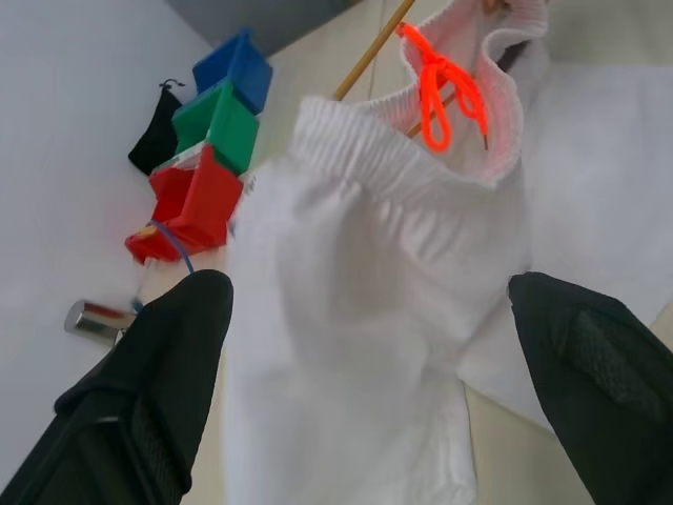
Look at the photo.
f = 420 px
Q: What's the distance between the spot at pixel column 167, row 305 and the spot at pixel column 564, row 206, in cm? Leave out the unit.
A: 27.6
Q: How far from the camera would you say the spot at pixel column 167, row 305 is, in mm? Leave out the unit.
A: 77
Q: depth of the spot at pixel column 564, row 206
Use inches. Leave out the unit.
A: 10.9
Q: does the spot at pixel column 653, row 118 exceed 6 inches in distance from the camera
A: yes
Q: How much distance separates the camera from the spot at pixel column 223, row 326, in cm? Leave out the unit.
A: 9.6
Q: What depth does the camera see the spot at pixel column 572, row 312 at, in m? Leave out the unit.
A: 0.073
